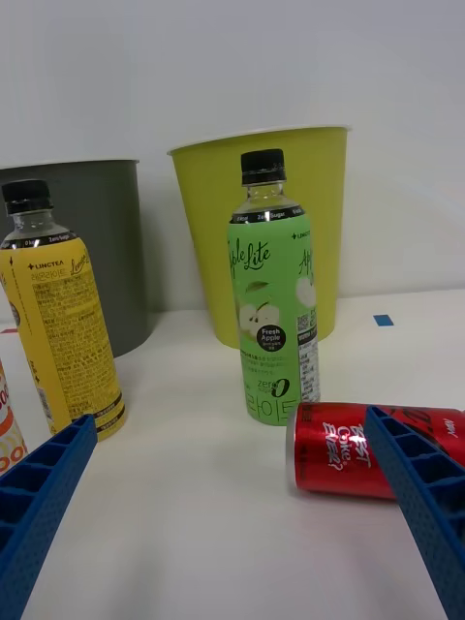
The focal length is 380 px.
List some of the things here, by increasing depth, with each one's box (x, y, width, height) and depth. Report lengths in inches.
red soda can: [286, 403, 179, 96], 8.4 in
green bottle: [228, 149, 92, 276], 10.1 in
yellow bottle: [0, 179, 126, 262], 10.4 in
yellow-green bucket: [169, 126, 179, 221], 14.7 in
dark gray bucket: [0, 160, 149, 196], 16.2 in

